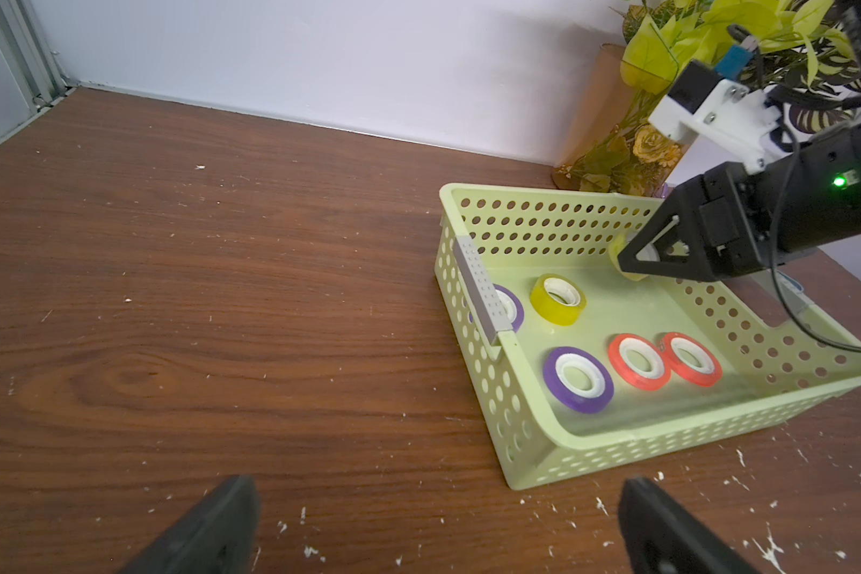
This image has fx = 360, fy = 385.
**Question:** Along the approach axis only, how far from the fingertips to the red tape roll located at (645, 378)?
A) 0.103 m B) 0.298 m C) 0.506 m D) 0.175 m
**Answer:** D)

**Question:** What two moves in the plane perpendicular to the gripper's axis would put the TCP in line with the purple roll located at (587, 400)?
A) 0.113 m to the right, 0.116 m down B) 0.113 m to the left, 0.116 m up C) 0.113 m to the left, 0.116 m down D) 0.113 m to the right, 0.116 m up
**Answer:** A)

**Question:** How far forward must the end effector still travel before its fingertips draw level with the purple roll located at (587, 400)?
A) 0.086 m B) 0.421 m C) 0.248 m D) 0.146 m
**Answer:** D)

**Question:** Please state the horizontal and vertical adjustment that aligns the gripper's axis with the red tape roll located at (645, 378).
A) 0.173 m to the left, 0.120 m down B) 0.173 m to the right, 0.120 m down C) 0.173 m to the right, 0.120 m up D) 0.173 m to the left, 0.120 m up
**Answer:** B)

